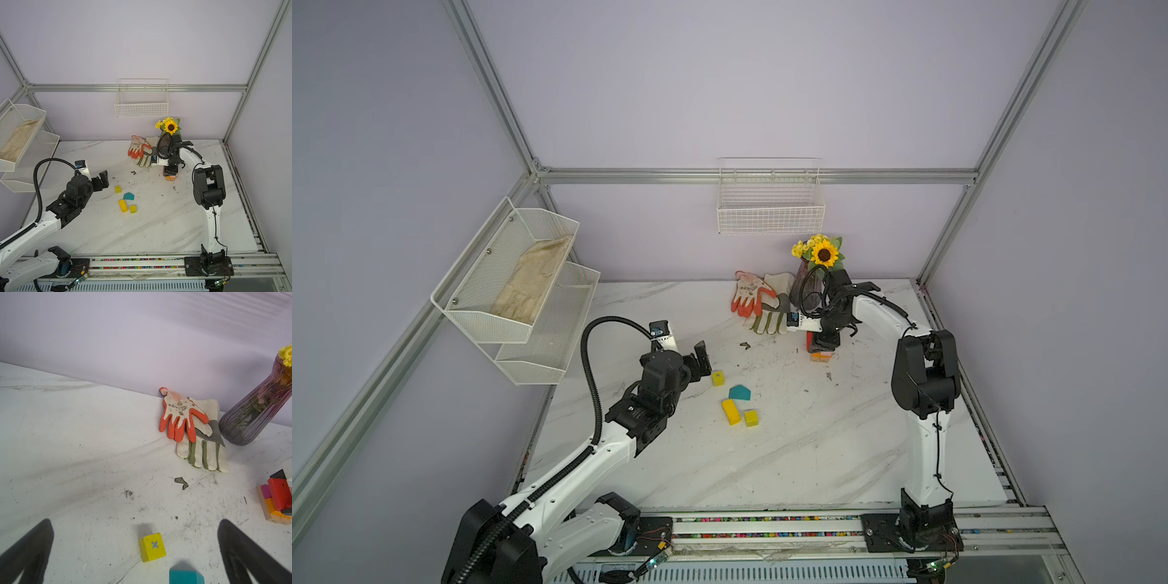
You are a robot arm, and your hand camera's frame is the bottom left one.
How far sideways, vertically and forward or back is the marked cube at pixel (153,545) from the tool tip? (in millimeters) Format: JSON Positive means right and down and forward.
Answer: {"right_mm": 26, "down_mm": 160, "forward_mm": 89}
